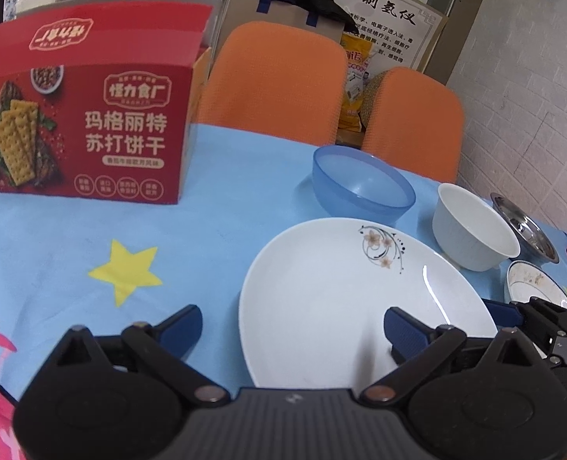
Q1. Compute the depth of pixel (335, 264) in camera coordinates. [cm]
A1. 18.9

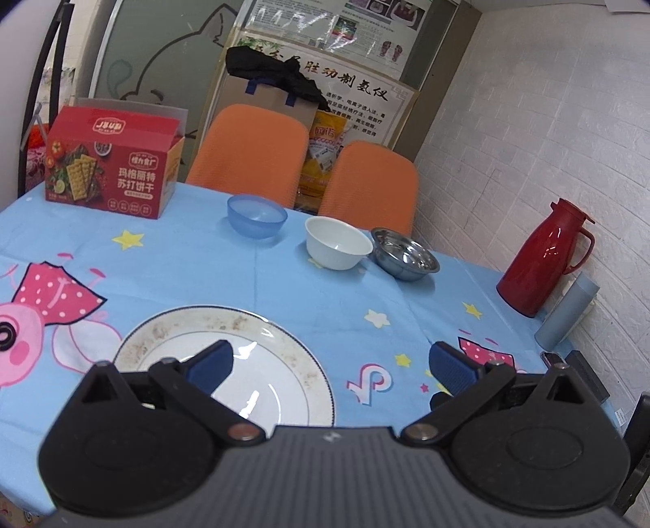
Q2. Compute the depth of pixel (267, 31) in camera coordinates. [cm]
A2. 99.5

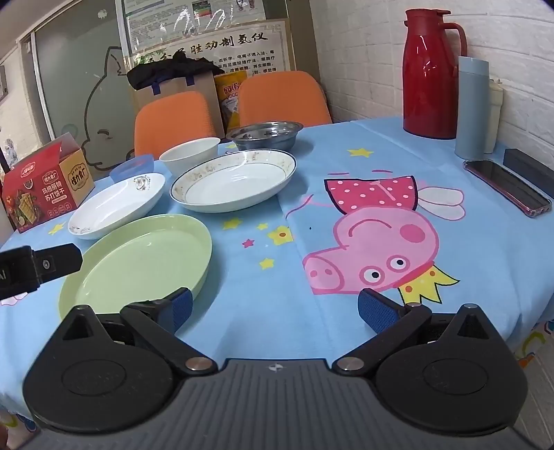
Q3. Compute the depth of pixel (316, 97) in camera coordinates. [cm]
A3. 93.3

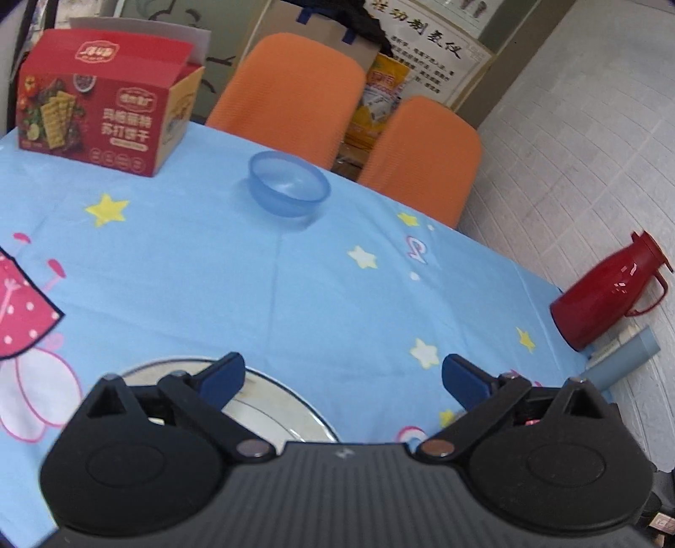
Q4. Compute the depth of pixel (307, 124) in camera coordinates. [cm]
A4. 74.0

